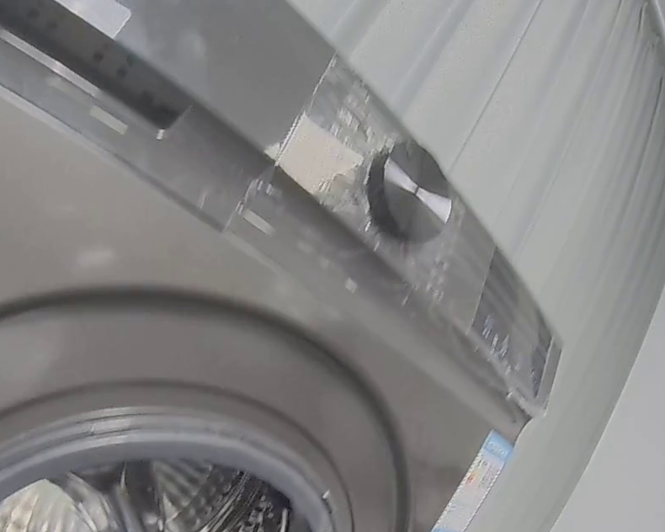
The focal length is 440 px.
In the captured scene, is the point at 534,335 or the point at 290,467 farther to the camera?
the point at 534,335

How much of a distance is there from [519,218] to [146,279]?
129.3 cm

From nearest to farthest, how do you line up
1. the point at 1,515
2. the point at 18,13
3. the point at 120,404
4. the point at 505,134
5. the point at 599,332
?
the point at 18,13, the point at 120,404, the point at 1,515, the point at 505,134, the point at 599,332

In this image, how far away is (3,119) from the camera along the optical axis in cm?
15.4

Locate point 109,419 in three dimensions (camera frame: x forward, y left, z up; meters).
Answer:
(0.195, 0.114, -0.074)

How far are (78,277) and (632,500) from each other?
8.778 ft

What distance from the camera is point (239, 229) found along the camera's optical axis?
218mm

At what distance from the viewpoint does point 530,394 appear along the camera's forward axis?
389 millimetres

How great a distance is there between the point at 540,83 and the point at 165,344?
1461 mm

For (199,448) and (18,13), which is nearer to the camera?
(18,13)

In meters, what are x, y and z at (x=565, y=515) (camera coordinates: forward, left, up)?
(1.988, -1.328, -1.304)

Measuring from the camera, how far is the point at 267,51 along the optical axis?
0.214m

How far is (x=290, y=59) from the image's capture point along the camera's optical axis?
0.223 meters

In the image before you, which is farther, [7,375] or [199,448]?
[199,448]

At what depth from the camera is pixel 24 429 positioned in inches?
6.76

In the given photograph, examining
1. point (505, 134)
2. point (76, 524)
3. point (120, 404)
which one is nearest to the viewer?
point (120, 404)

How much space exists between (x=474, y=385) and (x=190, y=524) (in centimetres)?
46.4

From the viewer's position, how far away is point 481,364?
340mm

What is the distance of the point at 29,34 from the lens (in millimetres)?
156

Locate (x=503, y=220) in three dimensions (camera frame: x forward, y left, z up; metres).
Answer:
(1.253, -0.493, 0.146)

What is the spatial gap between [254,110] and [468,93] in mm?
1058

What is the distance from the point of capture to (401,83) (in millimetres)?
979

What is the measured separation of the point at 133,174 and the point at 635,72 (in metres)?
2.338
